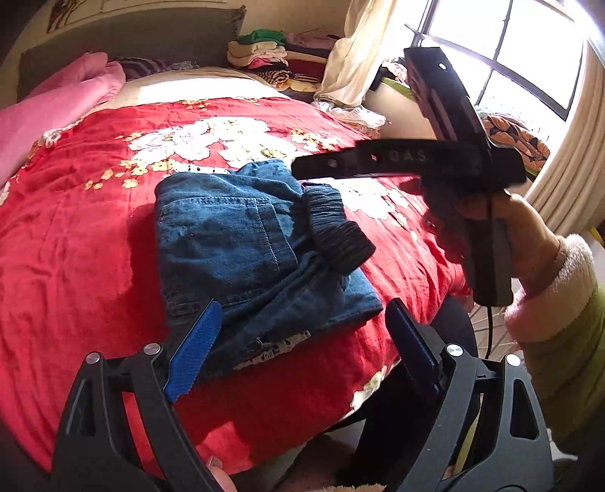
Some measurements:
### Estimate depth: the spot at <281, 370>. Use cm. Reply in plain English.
From the lens, the spot at <281, 370> is about 16.1 centimeters away.

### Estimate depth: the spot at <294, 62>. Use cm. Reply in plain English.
From the lens, the spot at <294, 62> is about 142.2 centimeters away.

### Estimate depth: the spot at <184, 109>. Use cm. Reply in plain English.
From the lens, the spot at <184, 109> is about 48.4 centimeters away.

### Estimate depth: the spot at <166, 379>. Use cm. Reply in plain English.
From the lens, the spot at <166, 379> is about 6.2 centimeters away.

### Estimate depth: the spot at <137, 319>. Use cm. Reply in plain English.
From the lens, the spot at <137, 319> is about 14.3 centimeters away.

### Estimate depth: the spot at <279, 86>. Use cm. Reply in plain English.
From the lens, the spot at <279, 86> is about 140.8 centimeters away.

